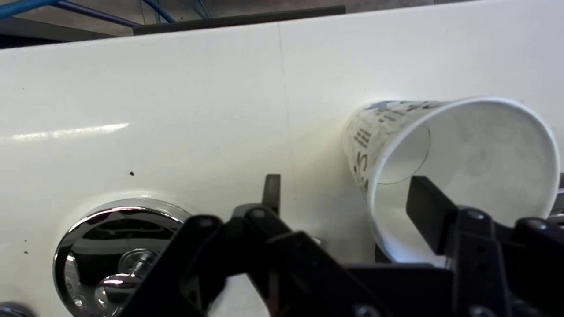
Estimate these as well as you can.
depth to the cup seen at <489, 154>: 197 mm
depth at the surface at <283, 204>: 265 mm
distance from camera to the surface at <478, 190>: 200 mm
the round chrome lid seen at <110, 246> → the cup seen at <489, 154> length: 275 mm
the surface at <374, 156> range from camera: 154 mm
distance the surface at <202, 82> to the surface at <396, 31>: 145 mm
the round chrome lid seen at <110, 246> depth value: 252 mm
